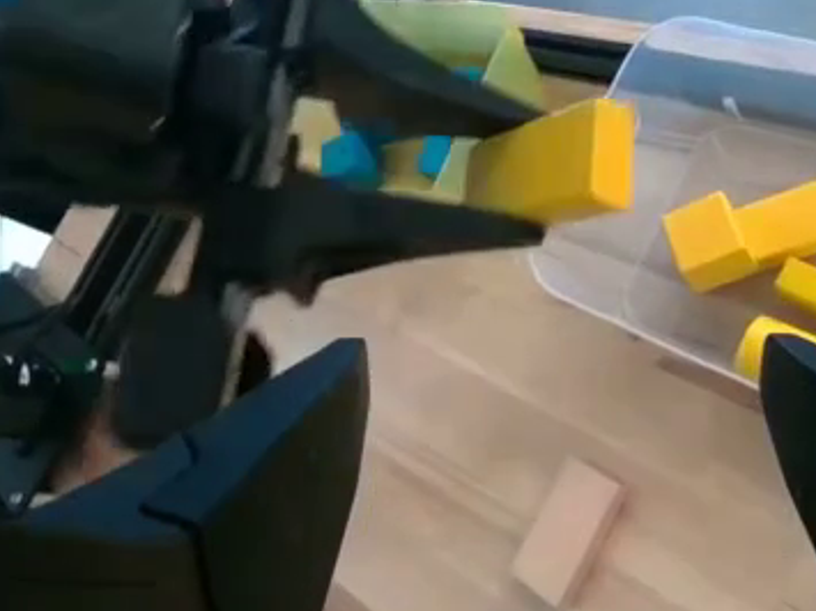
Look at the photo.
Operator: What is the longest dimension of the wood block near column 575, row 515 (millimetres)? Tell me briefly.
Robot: It's about 61mm long.
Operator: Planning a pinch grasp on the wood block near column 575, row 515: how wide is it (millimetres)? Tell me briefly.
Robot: Looks like 31mm.
